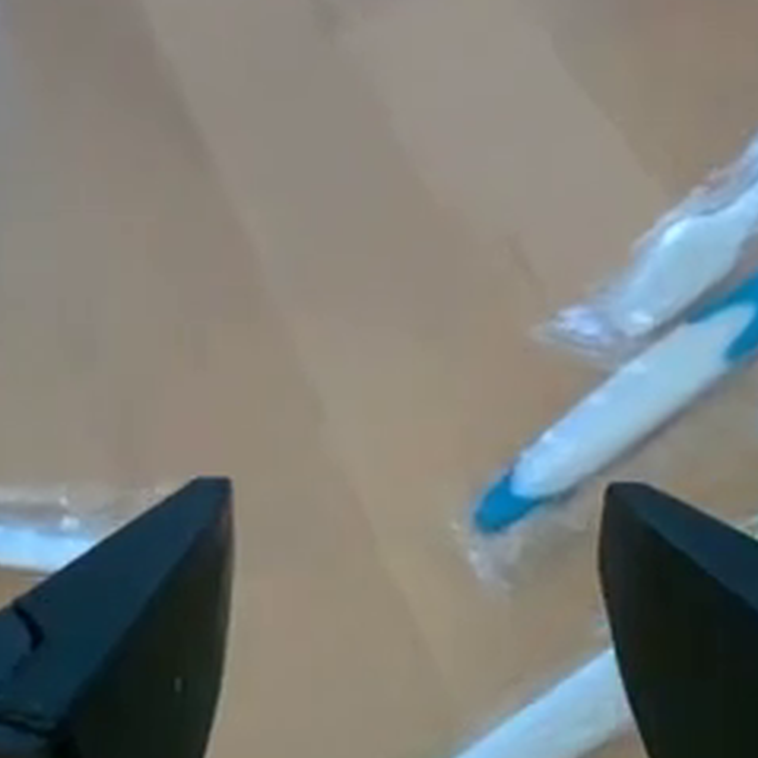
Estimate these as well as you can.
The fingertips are 11cm off the table.
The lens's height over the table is 21cm.
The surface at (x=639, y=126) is 0cm above the table.
